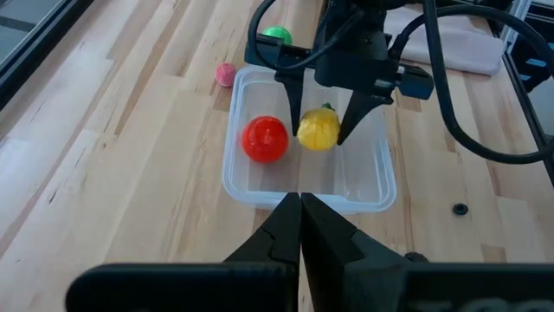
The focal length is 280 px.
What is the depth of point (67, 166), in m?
0.312
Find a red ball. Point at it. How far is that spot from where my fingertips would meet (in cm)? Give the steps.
Where the fingertips would meet: at (305, 207), depth ≈ 11.0 cm
Red ball: at (264, 139), depth ≈ 32.7 cm
Forward = object depth - fingertip depth = 32.7 - 11.0 = 21.7 cm
Right of the fingertips ≈ -2.7 cm
Down from the fingertips ≈ -4.1 cm
Total distance = √(forward² + right² + down²) = √(21.7² + (-2.7)² + (-4.1)²) = 22.2 cm
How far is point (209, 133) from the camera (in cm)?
36.3
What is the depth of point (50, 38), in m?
0.394
